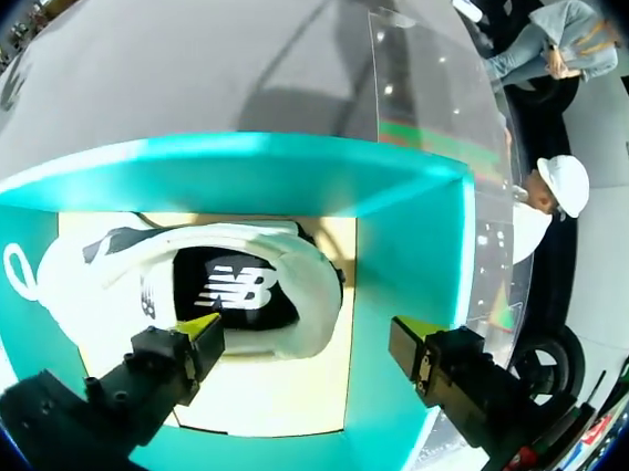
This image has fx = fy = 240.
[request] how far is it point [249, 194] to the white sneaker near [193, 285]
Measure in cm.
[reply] 7.8
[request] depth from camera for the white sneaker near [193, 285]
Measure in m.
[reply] 0.146
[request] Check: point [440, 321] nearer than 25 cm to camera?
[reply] Yes
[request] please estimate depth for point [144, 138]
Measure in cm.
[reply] 18.0
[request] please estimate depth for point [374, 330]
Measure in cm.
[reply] 17.2
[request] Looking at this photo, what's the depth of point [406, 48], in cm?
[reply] 23.0
